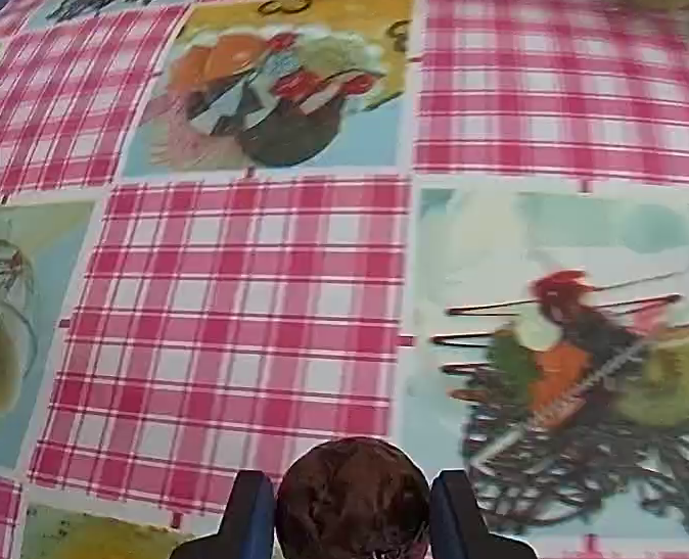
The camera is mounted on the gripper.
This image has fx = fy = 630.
Seen from the camera, which is farther off, the spot at column 501, row 491 or the spot at column 459, row 204? -> It would be the spot at column 459, row 204.
What's the camera's distance to the spot at column 309, row 545 in cm? -> The camera is 10.8 cm from the spot at column 309, row 545.
Where along the depth axis is the spot at column 337, row 286, counting from the camera in cm? -> Depth: 20.6 cm.
Where along the depth axis is the spot at column 350, row 521, counting from the camera in cm? -> That's 10.8 cm.
The spot at column 198, row 151 or the spot at column 7, row 29: which one is farther away from the camera? -> I'd go with the spot at column 7, row 29.
The spot at column 309, row 545 is how far from the spot at column 7, row 29 in cm? -> About 37.1 cm, straight-line.
